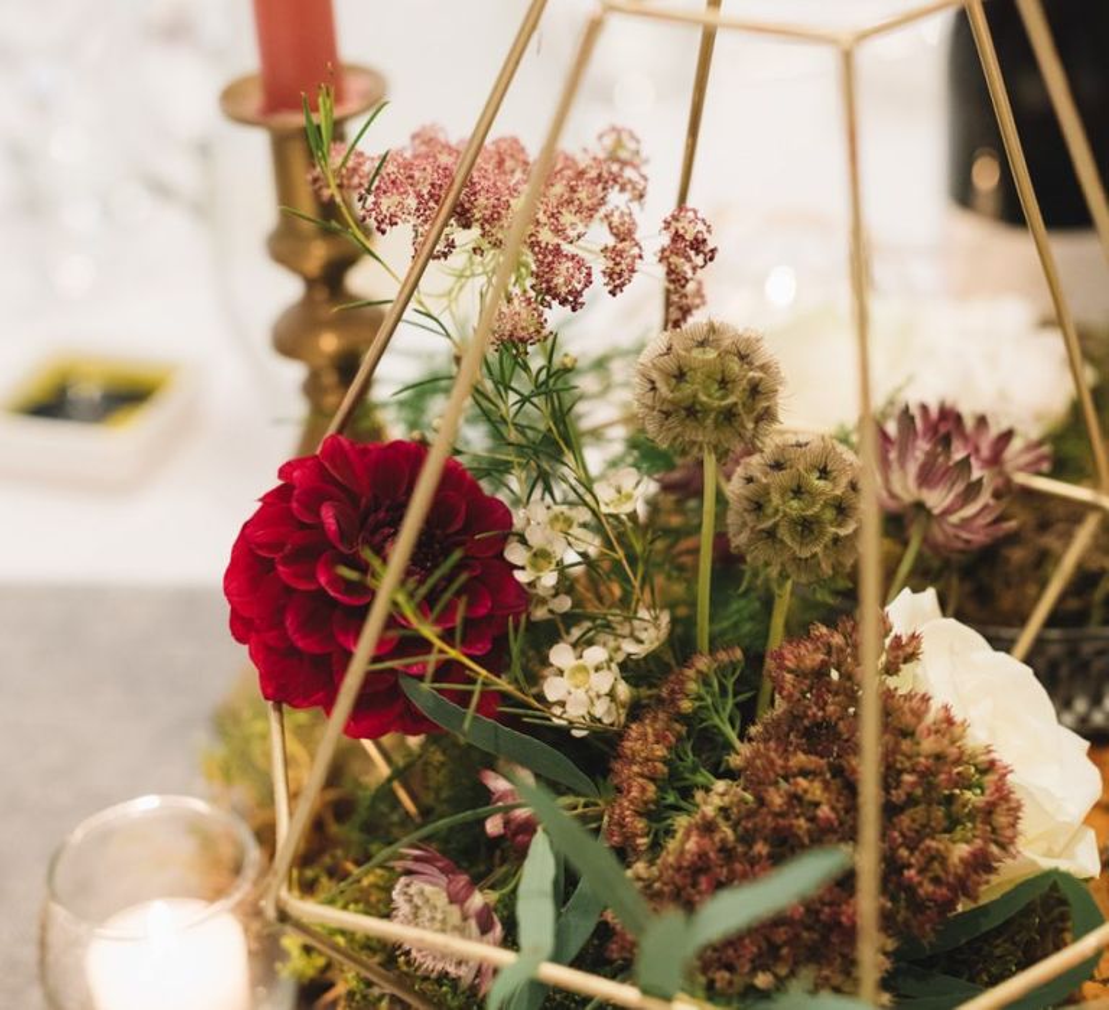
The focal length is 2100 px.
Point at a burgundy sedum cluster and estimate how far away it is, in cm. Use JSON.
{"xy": [822, 810], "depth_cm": 54.3}
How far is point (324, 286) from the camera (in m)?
0.789
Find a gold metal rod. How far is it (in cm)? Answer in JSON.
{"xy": [870, 580], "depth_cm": 48.7}
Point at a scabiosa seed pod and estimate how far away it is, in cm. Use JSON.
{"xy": [796, 508], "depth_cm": 57.7}
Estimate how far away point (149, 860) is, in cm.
77.8
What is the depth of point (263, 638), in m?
0.588
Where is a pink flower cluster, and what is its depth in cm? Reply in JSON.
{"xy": [556, 222], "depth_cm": 59.3}
